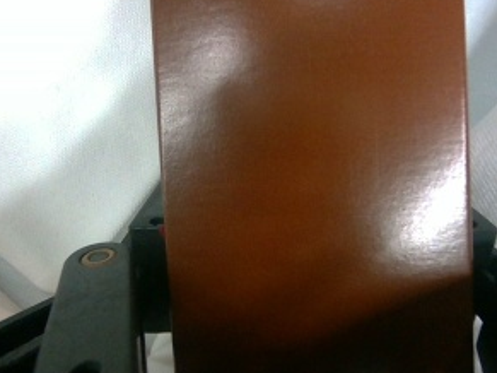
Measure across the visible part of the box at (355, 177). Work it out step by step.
Actual size ≈ 5.7 cm
Endpoints: (164, 183), (468, 175)
Size in the image = √((468 − 164)² + (183 − 175)²) = 304 px
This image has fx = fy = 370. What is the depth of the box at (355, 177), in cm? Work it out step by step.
Distance = focal length × actual size ÷ size in the image = 370 × 5.7 ÷ 304 = 6.9 cm
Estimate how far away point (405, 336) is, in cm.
6.9
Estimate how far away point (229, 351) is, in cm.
7.0
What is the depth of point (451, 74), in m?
0.067
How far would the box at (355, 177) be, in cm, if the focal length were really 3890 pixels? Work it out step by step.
Distance = focal length × actual size ÷ size in the image = 3890 × 5.7 ÷ 304 = 72.9 cm
